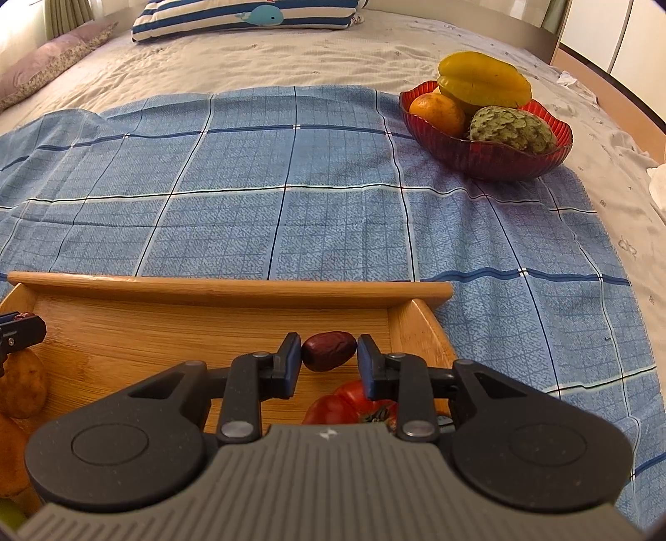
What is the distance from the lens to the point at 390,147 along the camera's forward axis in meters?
0.33

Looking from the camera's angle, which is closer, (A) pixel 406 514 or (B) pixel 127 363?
(A) pixel 406 514

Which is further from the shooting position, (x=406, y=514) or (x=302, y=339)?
(x=302, y=339)

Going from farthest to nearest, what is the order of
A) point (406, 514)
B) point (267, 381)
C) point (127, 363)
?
point (127, 363) → point (267, 381) → point (406, 514)

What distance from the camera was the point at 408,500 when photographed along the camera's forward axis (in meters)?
0.04

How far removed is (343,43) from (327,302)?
659mm

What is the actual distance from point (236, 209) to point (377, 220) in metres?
0.12

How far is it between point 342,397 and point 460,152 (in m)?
0.26

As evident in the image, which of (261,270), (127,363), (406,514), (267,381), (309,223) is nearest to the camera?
(406,514)

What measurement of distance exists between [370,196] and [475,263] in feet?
0.36

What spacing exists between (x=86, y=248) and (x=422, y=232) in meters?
0.31

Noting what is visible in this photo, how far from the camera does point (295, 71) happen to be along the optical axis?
1.524ft

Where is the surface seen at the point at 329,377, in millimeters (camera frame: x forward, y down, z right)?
(178, 67, 0)

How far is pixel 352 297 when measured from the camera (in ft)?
0.64

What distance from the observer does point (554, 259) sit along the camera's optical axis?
0.25 m

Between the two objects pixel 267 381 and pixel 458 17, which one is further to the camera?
pixel 458 17

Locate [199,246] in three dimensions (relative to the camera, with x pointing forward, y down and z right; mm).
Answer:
(234, -16, -105)

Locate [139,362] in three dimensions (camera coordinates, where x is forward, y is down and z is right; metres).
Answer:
(0.169, 0.064, -0.126)

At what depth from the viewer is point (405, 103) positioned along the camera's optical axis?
34.0cm

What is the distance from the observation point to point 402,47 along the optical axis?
593 millimetres

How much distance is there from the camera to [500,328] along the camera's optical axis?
0.684 ft

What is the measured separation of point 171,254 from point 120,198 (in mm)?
105

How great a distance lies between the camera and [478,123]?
27.8 centimetres
